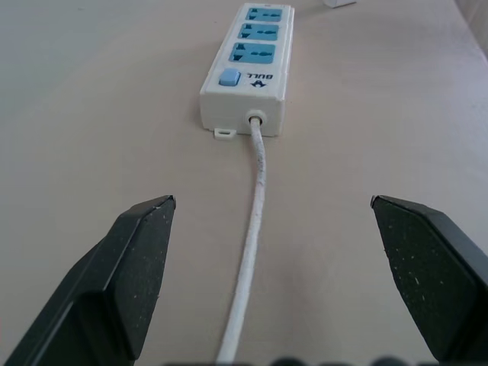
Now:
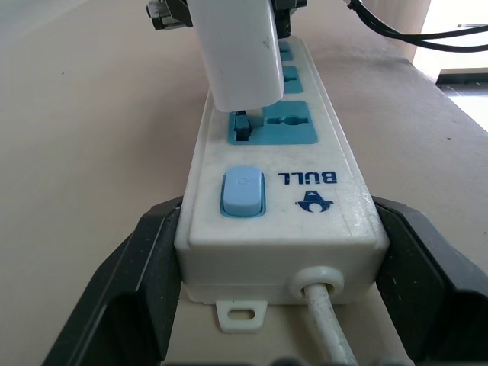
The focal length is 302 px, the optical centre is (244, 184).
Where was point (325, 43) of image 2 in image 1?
[412, 25]
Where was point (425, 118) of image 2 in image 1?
[471, 93]
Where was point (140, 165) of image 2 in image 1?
hidden
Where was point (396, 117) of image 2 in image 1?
[450, 89]
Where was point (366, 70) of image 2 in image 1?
[439, 52]
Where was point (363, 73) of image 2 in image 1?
[436, 54]
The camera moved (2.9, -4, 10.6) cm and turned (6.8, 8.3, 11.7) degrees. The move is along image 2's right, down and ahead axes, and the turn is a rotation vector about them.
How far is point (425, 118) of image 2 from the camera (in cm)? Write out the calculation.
In image 1: (471, 93)
Lens distortion: small
Without the rotation = (471, 93) rotated by (-6.8, -8.3, -11.7) degrees = (387, 102)
Parallax in x = 387 - 425 = -38 px
Pixels from centre = 387 - 244 = 143 px
Depth = (focal length * move right - pixels from centre * move ahead) / parallax = (302 * 2.9 - 143 * 10.6) / (-38) = (875.8 - 1515.8) / (-38) = -640 / (-38) = 16.8 cm
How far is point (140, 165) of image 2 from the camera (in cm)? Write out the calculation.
In image 1: hidden, so can't triangulate
Depth ~ 15.5 cm
